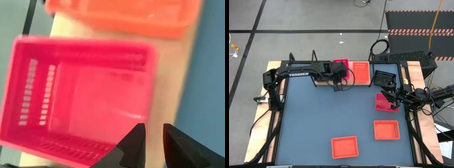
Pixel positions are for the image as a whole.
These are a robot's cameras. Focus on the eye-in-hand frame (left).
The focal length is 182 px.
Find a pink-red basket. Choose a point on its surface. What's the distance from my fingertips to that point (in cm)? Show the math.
Where the fingertips would meet: pixel (154, 133), depth ≈ 11.0 cm
Pink-red basket: pixel (77, 100), depth ≈ 22.9 cm
Forward = object depth - fingertip depth = 22.9 - 11.0 = 11.9 cm
Right of the fingertips ≈ -8.5 cm
Down from the fingertips ≈ -2.1 cm
Straight-line distance = √(forward² + right² + down²) = √(11.9² + (-8.5)² + (-2.1)²) = 14.8 cm
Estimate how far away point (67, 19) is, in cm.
24.6
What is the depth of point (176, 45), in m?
0.203
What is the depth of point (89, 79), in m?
0.227
